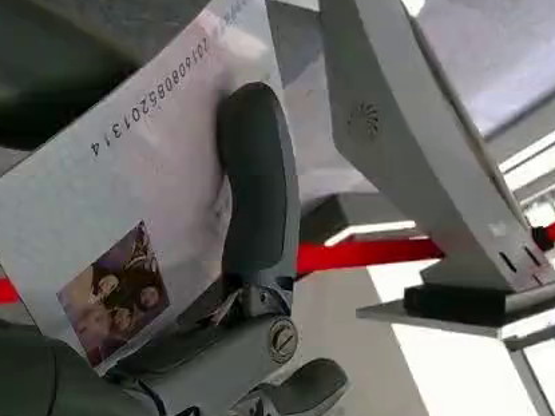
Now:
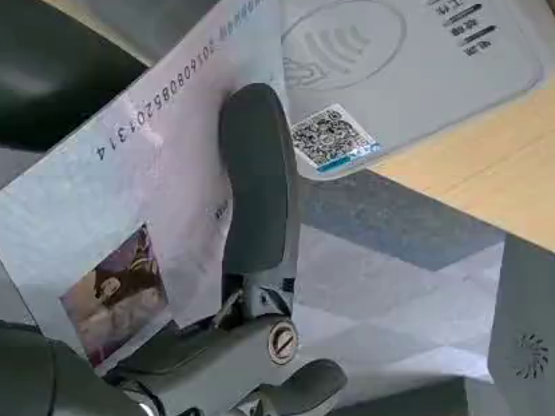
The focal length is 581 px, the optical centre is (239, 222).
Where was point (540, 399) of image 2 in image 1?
[382, 156]
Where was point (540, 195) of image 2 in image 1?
out of view
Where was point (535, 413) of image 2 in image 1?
[383, 171]
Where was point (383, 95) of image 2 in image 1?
out of view
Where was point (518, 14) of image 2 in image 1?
out of view
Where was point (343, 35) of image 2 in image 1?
out of view
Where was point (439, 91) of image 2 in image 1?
out of view
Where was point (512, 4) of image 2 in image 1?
out of view
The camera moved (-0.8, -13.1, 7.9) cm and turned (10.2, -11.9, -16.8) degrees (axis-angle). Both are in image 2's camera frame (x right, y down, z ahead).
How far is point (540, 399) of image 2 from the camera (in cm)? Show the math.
Match in image 1: (382, 156)
Lens distortion: small
With the camera's turn undone = (382, 156) rotated by (-10.2, 11.9, 16.8) degrees = (517, 324)
Parallax in y = 324 - 399 = -75 px
Pixels from centre = 324 - 222 = 102 px
Depth = (focal length · move down - pixels from centre · move ahead) / parallax = (581 · (-13.1) - 102 · 7.9) / (-75) = (-7611.1 - 805.8) / (-75) = -8416.9 / (-75) = 112.2 cm
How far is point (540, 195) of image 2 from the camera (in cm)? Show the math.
Match in image 1: out of view, so can't triangulate
Estimated depth ≈ 24.6 cm
